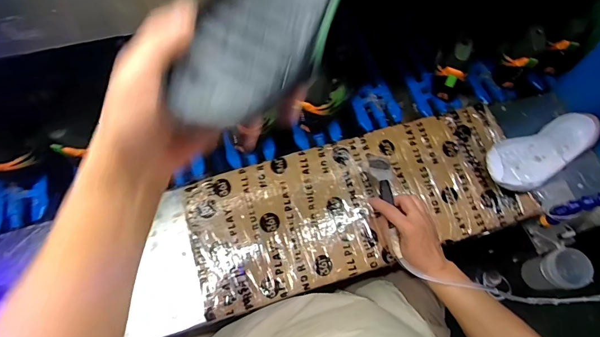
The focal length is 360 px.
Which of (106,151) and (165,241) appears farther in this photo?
(165,241)

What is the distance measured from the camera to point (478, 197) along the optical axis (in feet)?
2.10

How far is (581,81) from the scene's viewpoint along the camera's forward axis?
78.6cm

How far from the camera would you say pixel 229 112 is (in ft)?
0.91

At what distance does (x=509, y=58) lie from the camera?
732 millimetres

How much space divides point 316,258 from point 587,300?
0.48 meters

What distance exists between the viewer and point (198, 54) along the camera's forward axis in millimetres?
278

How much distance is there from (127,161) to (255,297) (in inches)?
14.57

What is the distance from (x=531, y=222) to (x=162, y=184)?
67.4cm

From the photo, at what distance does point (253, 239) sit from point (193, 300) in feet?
0.42

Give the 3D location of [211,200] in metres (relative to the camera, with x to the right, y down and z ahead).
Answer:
(-0.150, 0.055, 0.624)

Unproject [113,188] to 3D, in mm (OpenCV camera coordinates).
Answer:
(-136, 15, 271)

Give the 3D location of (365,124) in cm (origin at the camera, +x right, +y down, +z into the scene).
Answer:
(13.9, -9.4, 75.3)

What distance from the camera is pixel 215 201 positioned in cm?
62.3

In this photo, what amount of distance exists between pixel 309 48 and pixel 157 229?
1.498ft

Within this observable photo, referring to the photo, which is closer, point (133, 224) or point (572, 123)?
point (133, 224)

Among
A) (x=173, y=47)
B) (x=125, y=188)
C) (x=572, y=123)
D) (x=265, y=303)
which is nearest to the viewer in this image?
(x=173, y=47)

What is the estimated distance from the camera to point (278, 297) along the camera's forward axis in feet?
1.86

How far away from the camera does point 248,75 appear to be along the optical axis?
28.5cm

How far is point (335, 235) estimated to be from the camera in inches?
23.89

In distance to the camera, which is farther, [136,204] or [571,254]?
[571,254]

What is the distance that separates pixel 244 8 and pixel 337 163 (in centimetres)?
40.3

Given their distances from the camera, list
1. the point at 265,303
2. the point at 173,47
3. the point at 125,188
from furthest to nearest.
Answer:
the point at 265,303
the point at 125,188
the point at 173,47
